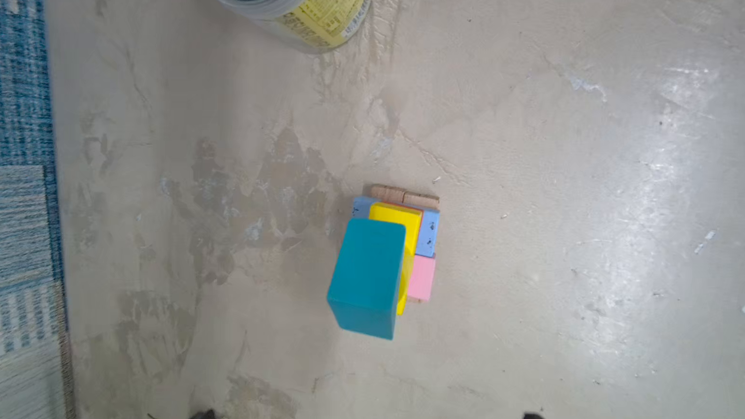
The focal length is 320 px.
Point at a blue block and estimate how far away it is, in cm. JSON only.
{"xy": [430, 236], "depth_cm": 21.5}
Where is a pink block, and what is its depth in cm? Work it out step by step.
Location: (421, 279)
Edge pixels: (417, 301), (425, 257)
Span in pixels = √((425 − 417)² + (301 − 257)²) = 45 px
Actual span ≈ 3.0 cm
Distance from the camera = focal length × actual span ÷ span in pixels = 320 × 3.0 ÷ 45 = 21.3 cm
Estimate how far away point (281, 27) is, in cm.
20.0
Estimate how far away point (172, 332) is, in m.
0.337
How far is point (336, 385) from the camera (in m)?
0.292
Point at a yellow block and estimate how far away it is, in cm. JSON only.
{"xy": [398, 212], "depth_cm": 18.9}
